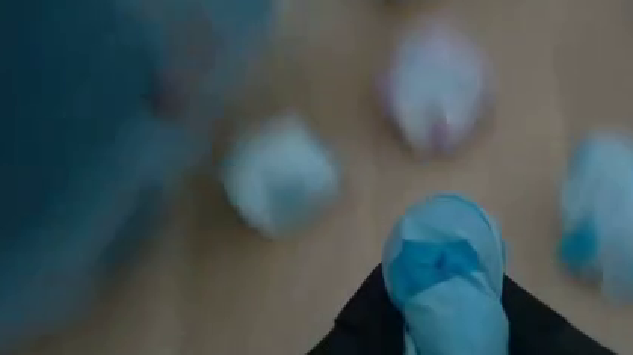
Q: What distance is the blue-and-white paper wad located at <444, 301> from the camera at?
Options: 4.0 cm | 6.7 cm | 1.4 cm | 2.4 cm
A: 6.7 cm
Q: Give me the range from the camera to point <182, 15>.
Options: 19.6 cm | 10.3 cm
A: 19.6 cm
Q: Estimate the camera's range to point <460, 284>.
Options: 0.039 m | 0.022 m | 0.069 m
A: 0.069 m
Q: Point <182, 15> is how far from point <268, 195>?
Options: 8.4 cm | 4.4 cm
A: 8.4 cm
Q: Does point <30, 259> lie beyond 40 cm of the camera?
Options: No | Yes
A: No
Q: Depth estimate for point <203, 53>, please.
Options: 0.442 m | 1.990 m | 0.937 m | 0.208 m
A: 0.208 m
